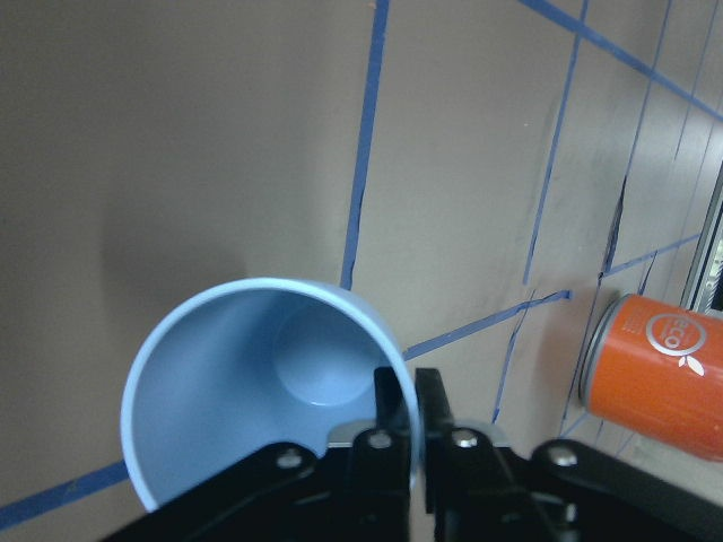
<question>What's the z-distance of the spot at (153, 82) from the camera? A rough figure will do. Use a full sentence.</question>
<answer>The estimated depth of the spot at (153, 82) from the camera is 7 inches.</answer>
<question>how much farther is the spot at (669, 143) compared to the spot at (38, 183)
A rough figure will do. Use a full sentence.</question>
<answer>How much farther the spot at (669, 143) is than the spot at (38, 183) from the camera: 22 inches.</answer>
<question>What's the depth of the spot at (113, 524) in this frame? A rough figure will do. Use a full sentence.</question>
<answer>The depth of the spot at (113, 524) is 9 inches.</answer>
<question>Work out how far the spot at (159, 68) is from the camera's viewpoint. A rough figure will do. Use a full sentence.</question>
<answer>In camera coordinates, the spot at (159, 68) has a depth of 7 inches.</answer>
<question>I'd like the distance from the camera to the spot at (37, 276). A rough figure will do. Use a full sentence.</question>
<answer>From the viewpoint of this photo, the spot at (37, 276) is 7 inches away.</answer>
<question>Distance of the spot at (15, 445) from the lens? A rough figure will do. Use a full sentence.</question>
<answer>In this image, the depth of the spot at (15, 445) is roughly 7 inches.</answer>
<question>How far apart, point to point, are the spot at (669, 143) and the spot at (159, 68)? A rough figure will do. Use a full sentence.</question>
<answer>Measured in 3D, the distance from the spot at (669, 143) to the spot at (159, 68) is 29 inches.</answer>
